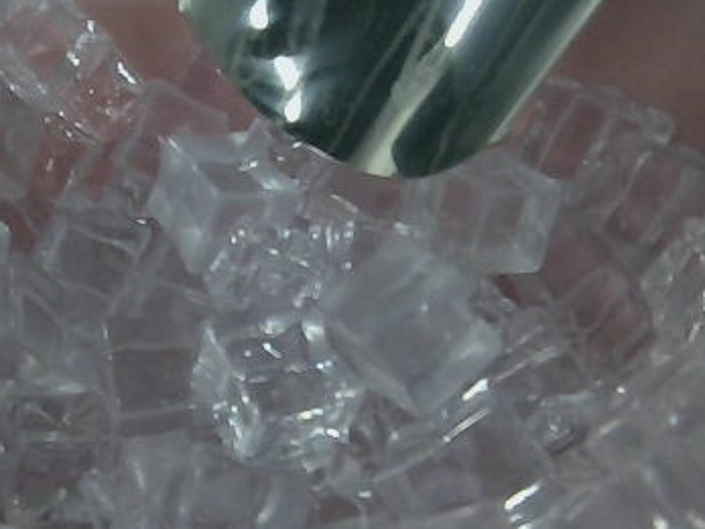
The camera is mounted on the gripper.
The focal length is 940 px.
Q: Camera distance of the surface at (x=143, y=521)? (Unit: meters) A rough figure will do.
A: 0.15m
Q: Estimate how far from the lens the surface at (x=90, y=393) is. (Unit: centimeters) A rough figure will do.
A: 17cm
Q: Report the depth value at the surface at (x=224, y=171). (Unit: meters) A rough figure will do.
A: 0.19m
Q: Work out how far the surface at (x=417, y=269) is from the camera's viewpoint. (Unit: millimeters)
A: 178mm
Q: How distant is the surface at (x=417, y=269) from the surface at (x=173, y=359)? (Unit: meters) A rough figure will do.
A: 0.05m
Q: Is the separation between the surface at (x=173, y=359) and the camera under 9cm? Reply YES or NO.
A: NO
